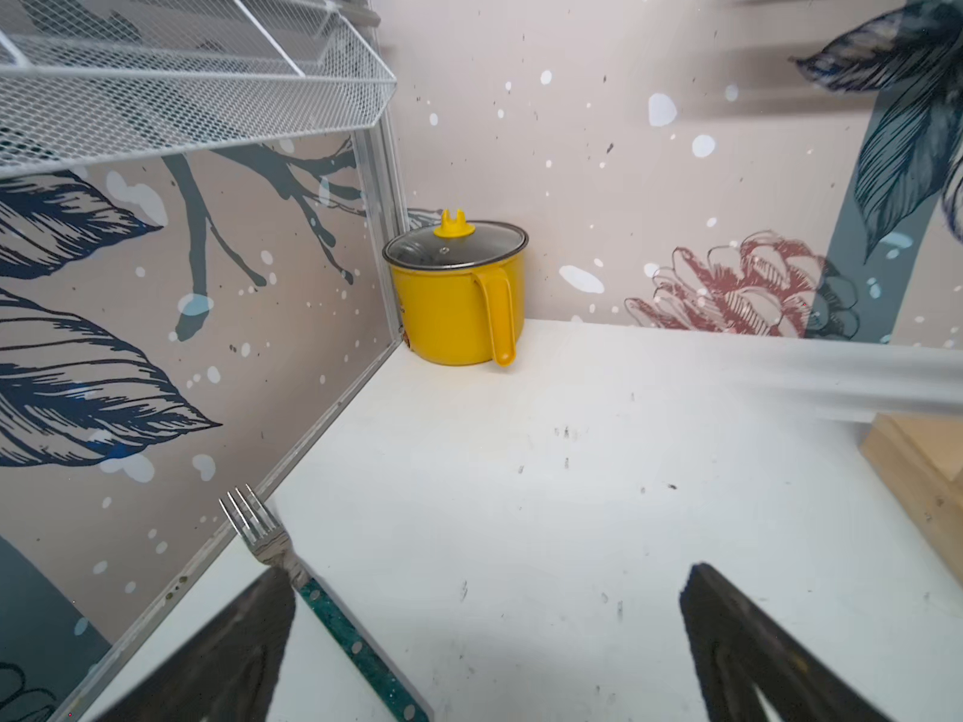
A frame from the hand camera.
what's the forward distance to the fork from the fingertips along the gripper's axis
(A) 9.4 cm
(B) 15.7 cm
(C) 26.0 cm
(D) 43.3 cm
B
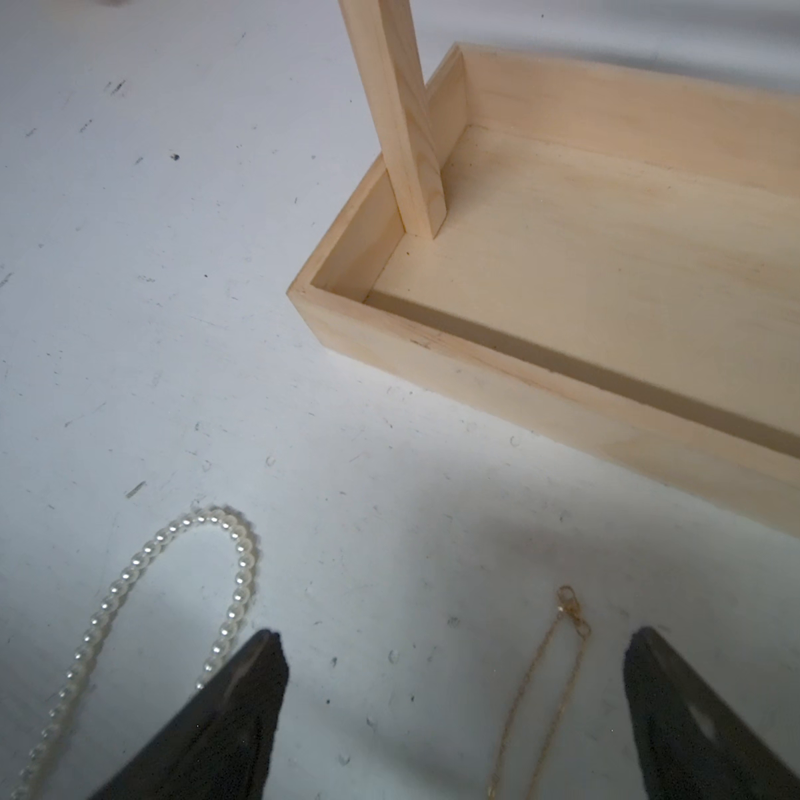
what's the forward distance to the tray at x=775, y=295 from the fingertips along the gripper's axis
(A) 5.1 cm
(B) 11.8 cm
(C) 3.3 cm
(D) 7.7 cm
B
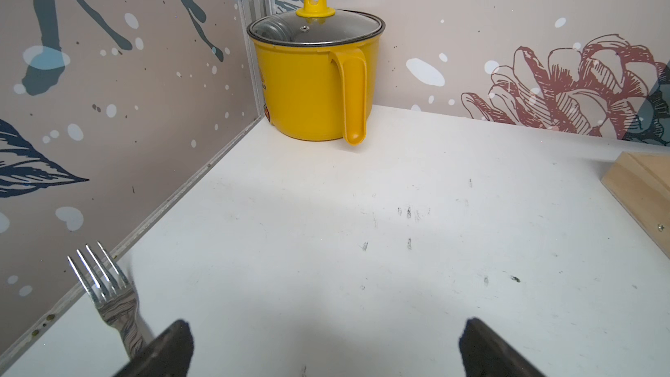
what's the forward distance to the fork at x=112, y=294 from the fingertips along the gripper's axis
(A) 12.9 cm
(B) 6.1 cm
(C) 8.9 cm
C
